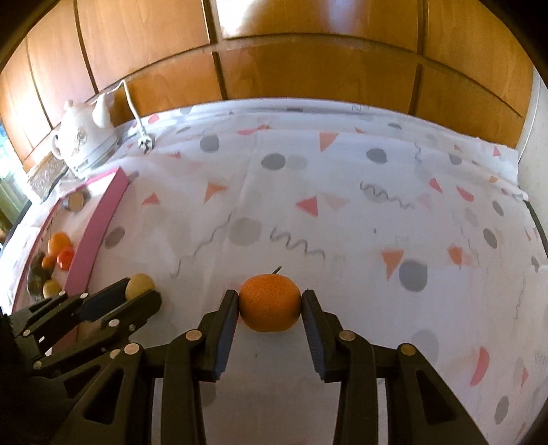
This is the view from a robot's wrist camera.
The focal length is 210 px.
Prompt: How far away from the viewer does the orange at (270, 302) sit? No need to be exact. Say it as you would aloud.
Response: one hundred nine millimetres

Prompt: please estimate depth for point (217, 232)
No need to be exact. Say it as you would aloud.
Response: one hundred ninety-three millimetres

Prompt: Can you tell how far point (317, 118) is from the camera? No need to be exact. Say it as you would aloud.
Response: three hundred thirteen millimetres

